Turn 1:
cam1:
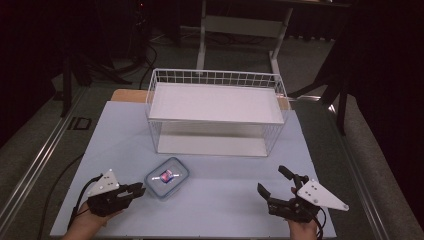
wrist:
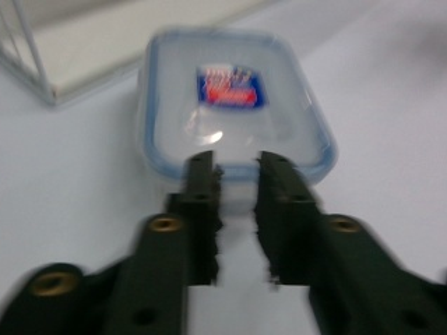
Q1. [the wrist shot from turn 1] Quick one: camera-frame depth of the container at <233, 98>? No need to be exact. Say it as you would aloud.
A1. One hundred fifty-seven millimetres

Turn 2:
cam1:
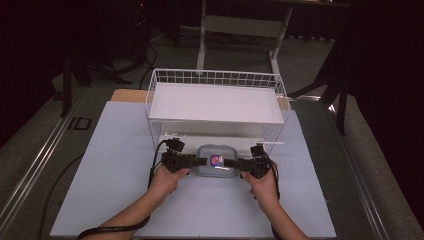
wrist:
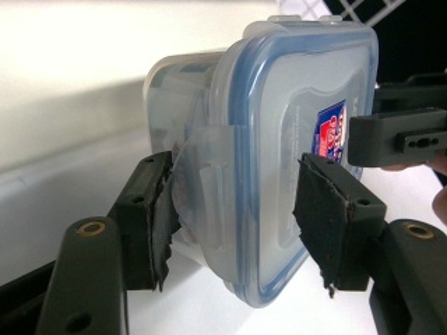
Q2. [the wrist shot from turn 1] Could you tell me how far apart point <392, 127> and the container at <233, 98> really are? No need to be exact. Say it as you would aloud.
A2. One hundred fifty-six millimetres

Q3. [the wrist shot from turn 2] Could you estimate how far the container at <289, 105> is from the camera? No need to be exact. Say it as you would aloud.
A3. Ninety-four millimetres

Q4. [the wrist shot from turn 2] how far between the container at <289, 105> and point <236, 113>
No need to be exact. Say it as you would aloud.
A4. Twenty-five millimetres

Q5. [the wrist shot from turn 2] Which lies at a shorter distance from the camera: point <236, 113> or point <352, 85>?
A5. Point <236, 113>

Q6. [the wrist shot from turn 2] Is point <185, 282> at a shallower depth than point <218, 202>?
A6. No

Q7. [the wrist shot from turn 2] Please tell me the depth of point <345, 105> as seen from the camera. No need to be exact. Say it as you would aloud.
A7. One hundred forty-two millimetres

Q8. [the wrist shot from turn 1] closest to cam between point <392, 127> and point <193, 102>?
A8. Point <193, 102>

